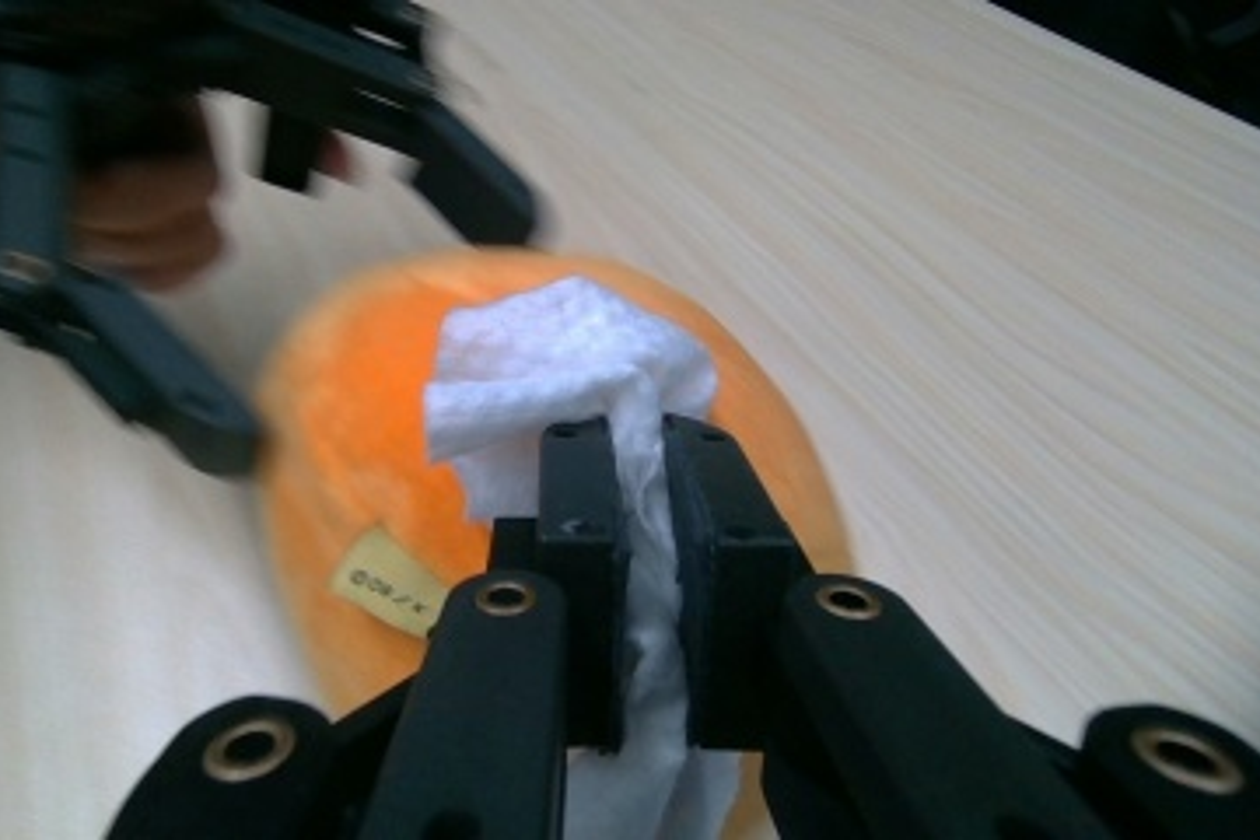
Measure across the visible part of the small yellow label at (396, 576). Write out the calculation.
True size ~ 1.1 cm
Endpoints: (371, 615), (412, 554)
Size in pixels = sqrt((412 - 371)**2 + (615 - 554)**2) = 73 px
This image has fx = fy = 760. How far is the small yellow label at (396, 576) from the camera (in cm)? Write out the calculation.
Distance = focal length * true size / size in pixels = 760 * 1.1 / 73 = 11.5 cm
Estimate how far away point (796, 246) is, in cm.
32.0
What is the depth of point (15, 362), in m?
0.276
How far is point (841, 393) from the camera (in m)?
0.269
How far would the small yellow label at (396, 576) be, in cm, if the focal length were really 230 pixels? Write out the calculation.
Distance = focal length * true size / size in pixels = 230 * 1.1 / 73 = 3.5 cm
